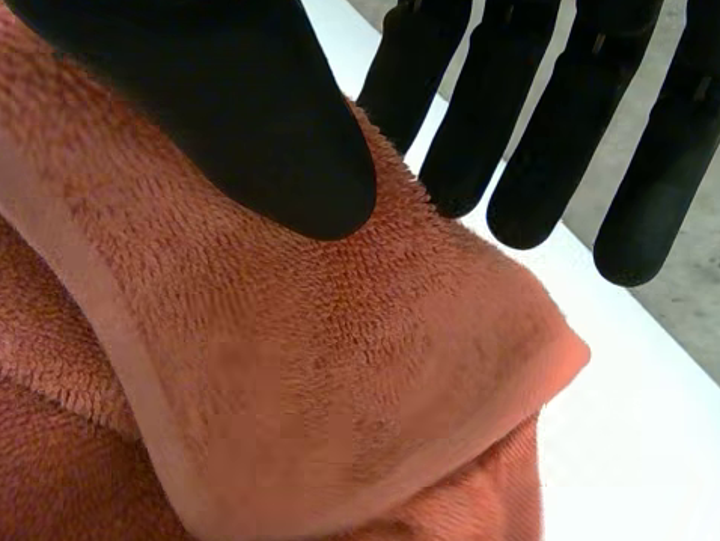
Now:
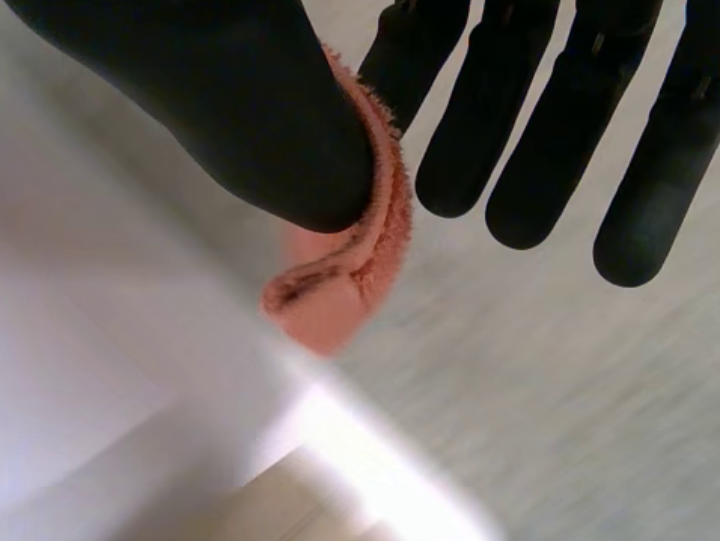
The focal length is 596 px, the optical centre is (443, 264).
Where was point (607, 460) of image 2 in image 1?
out of view
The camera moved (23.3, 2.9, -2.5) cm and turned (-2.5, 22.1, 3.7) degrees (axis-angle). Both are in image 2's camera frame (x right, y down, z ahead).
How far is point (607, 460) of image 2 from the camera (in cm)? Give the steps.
Match in image 1: out of view, so can't triangulate
Depth ≈ 62.1 cm
